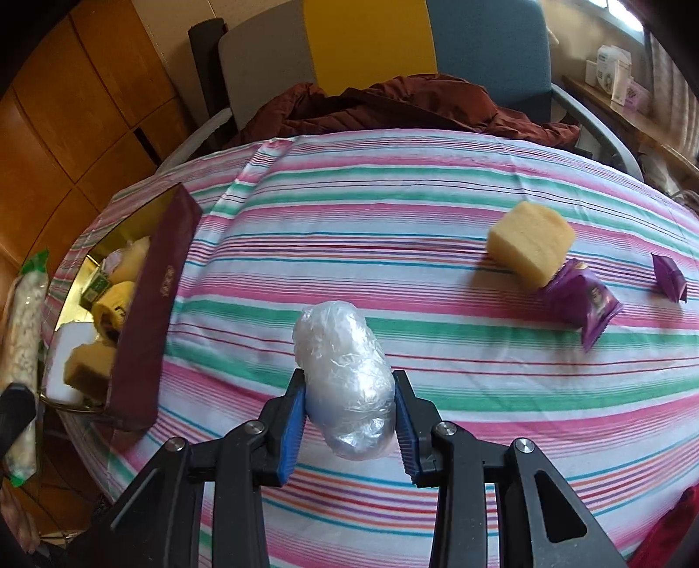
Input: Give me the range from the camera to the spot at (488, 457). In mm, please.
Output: 66 mm
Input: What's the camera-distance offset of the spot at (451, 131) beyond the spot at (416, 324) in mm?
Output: 118 mm
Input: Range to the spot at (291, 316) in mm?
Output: 192 mm
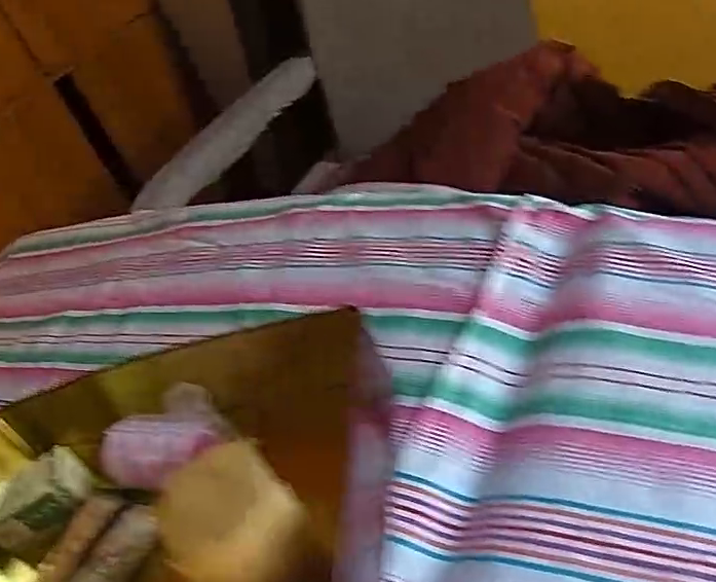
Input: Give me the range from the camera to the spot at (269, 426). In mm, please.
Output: 330 mm
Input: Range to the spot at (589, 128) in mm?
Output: 511 mm
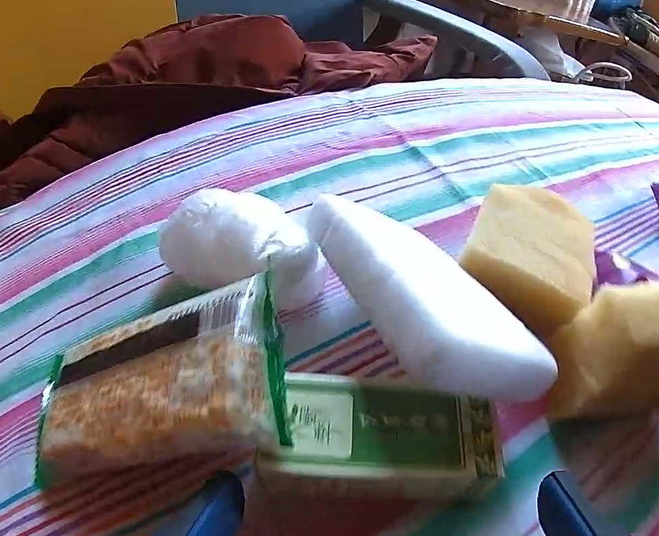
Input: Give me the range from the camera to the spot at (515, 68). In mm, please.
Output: 497 mm
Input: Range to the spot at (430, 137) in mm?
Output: 271 mm
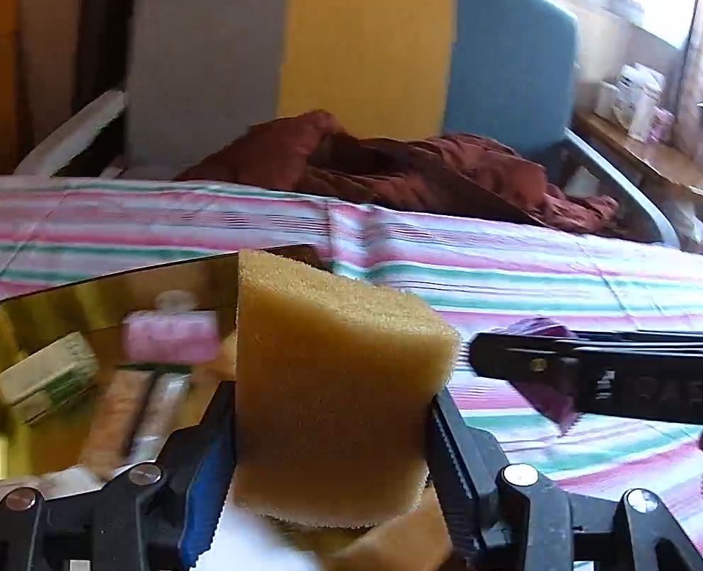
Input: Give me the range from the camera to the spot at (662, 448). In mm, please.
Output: 300 mm
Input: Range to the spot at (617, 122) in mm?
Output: 1186 mm
